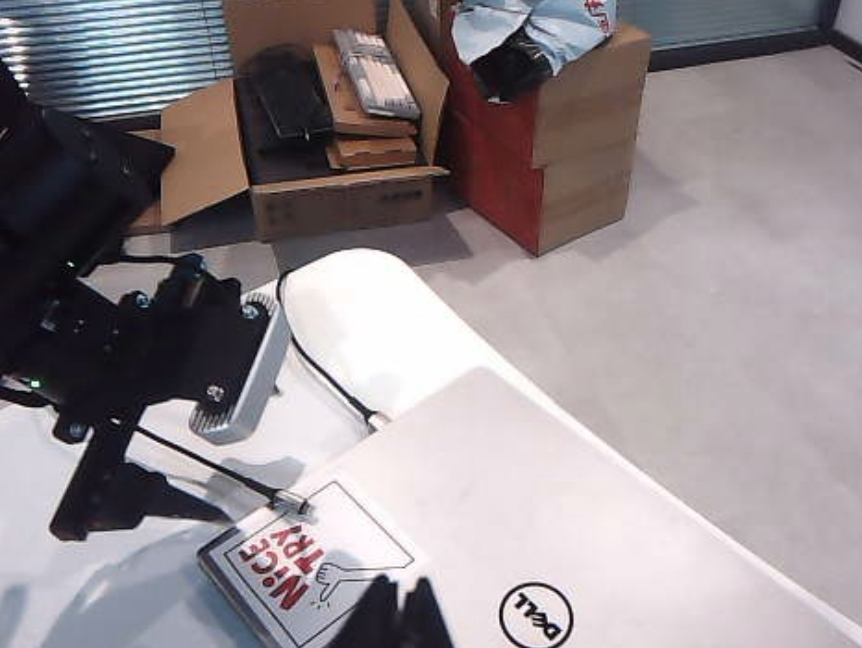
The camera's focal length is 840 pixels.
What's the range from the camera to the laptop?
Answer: 45.6 cm
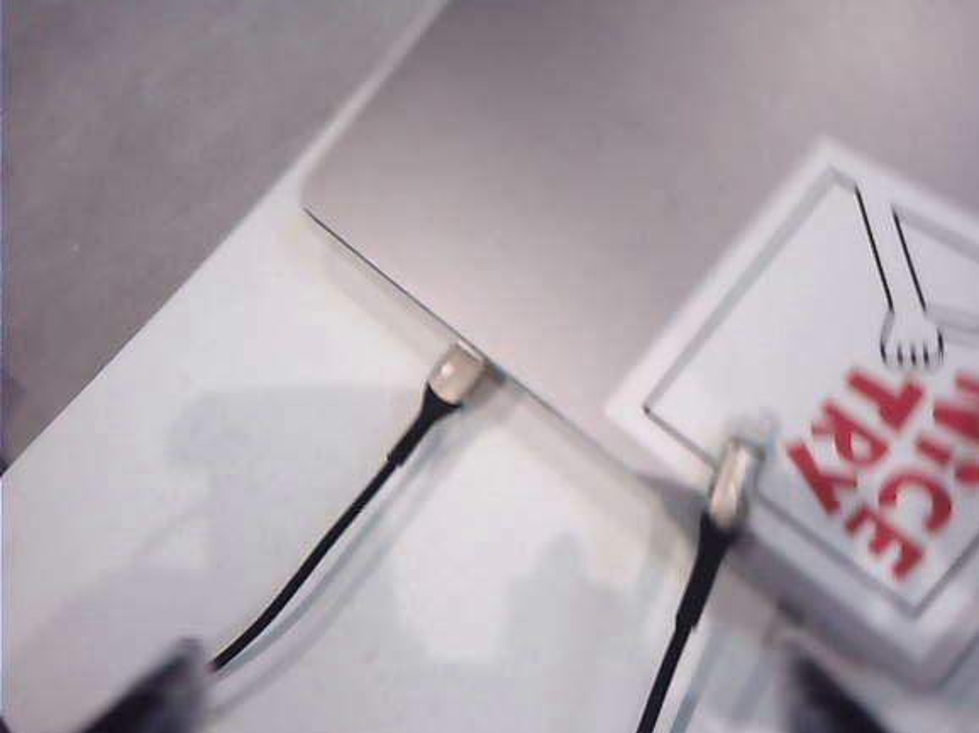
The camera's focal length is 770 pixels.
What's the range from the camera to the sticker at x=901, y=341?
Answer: 17.8 cm
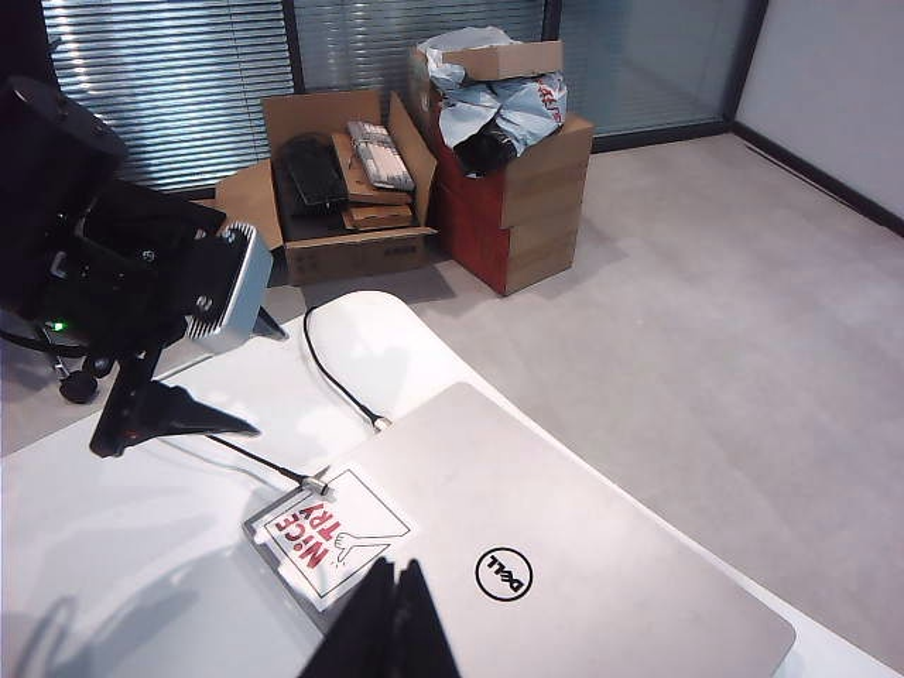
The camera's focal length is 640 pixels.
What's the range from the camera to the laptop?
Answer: 44.7 cm
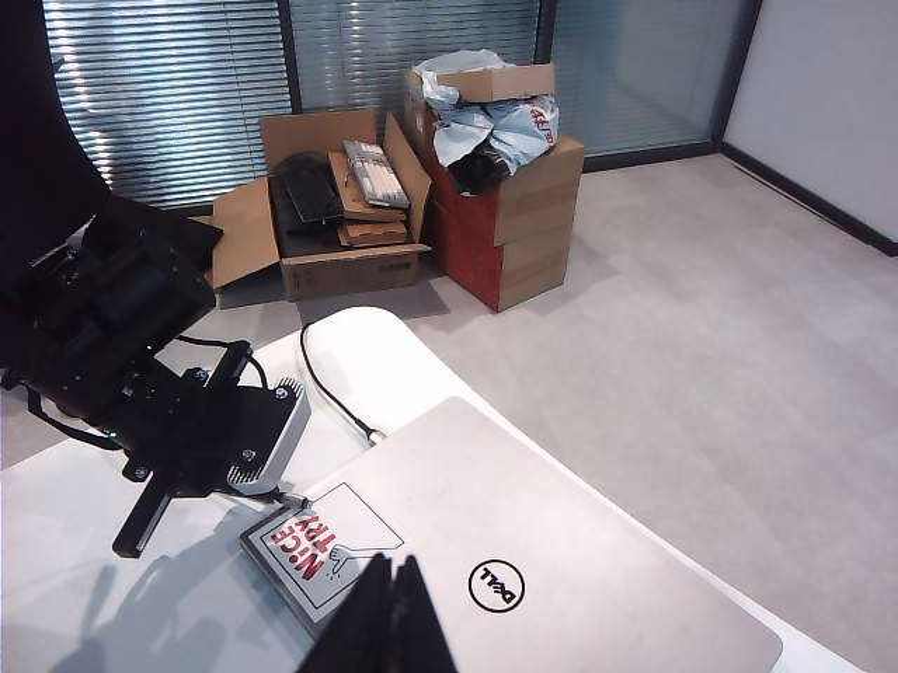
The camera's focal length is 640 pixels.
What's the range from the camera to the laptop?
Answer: 45.7 cm
